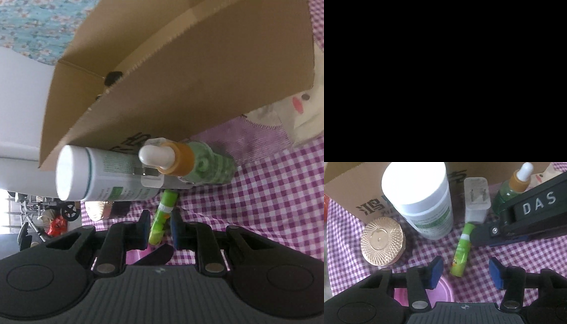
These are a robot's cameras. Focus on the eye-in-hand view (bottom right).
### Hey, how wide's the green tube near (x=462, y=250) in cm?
1.5 cm

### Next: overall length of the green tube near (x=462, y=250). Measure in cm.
6.5 cm

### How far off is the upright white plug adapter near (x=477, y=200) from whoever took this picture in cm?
15.7 cm

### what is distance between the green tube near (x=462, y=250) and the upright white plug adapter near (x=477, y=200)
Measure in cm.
6.0 cm

